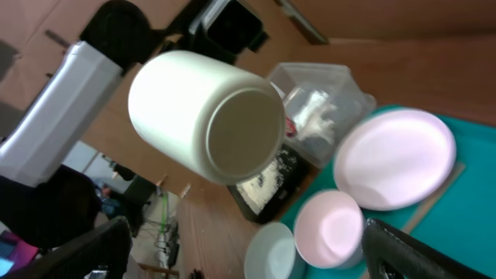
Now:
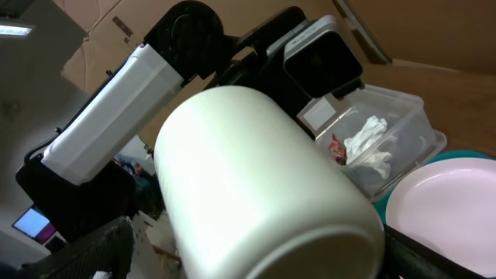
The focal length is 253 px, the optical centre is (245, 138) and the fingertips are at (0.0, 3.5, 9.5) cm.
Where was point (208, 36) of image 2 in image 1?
[136, 27]
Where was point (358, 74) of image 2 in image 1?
[261, 29]
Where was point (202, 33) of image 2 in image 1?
[131, 25]
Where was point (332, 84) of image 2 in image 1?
[243, 39]
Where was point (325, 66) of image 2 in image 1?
[236, 27]
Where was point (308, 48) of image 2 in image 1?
[219, 16]
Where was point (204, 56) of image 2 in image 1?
[136, 46]
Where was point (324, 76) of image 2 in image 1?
[236, 34]
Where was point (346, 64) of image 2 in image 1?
[251, 23]
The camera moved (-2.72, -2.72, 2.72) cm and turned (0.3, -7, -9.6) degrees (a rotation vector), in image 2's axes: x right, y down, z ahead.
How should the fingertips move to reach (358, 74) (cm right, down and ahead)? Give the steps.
In image 1: (261, 29)
Lens distortion: small
Without the rotation = (261, 29) rotated by (-0.3, 7, 9.6) degrees = (311, 35)
Disparity in x = 311 - 358 = -47 px
Pixels from centre = 311 - 245 = 66 px
Depth = (focal length · move right - pixels from centre · move ahead) / disparity = (253 · (-2.72) - 66 · 2.72) / (-47) = (-688.16 - 179.52) / (-47) = -867.68 / (-47) = 18.5 cm
Right of the camera = (x - centre x) · depth / focal length = (358 - 245) · 18.5 / 253 = 8.3 cm
Down from the camera = (y - centre y) · depth / focal length = (74 - 138) · 18.5 / 253 = -4.7 cm
From the fingertips = (right, down, depth) - fingertips = (8.3, -4.7, 18.5) - (0.0, 3.5, 9.5) = (8.3, -8.2, 9.0) cm
Between the fingers? no
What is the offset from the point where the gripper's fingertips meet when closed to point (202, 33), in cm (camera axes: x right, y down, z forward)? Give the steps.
In image 1: (131, 25)
Lens distortion: small, but the parallax is too slight for a reliable depth
Depth by eye ≈ 22.5 cm
Right of the camera = (x - centre x) · depth / focal length = (202 - 245) · 22.5 / 253 = -3.8 cm
Down from the camera = (y - centre y) · depth / focal length = (33 - 138) · 22.5 / 253 = -9.3 cm
From the fingertips = (right, down, depth) - fingertips = (-3.8, -9.3, 22.5) - (0.0, 3.5, 9.5) = (-3.8, -12.8, 13.0) cm
Between the fingers? no
